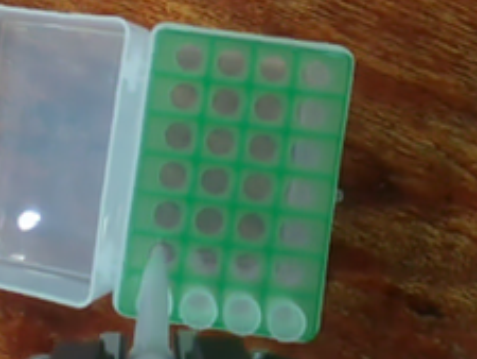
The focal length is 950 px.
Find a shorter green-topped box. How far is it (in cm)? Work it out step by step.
Position in the image: (246, 94)
Endpoints: (137, 168), (336, 197)
Size in pixels = √((336 - 137)² + (197 - 168)²) = 201 px
Physical size ≈ 8.4 cm
Distance from the camera = focal length × physical size / size in pixels = 950 × 8.4 / 201 = 39.7 cm
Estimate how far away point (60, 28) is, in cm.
49.8
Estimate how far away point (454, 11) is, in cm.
53.7
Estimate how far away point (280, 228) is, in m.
0.397
